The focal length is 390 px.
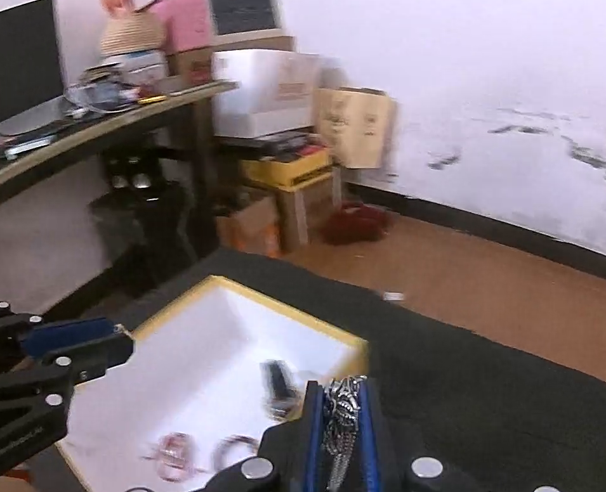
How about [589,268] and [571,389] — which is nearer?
[571,389]

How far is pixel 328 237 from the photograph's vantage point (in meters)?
1.683

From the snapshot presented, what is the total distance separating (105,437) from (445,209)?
5.243 feet

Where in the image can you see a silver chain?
(340, 423)

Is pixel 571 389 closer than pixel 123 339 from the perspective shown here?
No

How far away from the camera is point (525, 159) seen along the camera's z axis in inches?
52.91

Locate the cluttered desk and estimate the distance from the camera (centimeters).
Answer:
[42,150], 69.4 centimeters

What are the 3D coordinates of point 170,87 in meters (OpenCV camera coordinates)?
(-0.406, -0.488, 1.073)

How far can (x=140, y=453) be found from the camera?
412 millimetres

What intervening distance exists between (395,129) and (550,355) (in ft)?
3.745

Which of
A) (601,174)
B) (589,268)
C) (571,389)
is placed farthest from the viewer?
(589,268)

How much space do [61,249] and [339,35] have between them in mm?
1472

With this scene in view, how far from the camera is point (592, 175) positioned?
117.9cm

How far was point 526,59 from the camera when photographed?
1.169 m

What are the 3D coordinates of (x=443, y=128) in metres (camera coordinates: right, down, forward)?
(0.573, -0.510, 1.519)

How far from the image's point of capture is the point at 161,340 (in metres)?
0.485

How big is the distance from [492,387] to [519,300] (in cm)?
95.9

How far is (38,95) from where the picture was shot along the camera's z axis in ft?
3.216

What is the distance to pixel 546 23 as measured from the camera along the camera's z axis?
3.457 ft
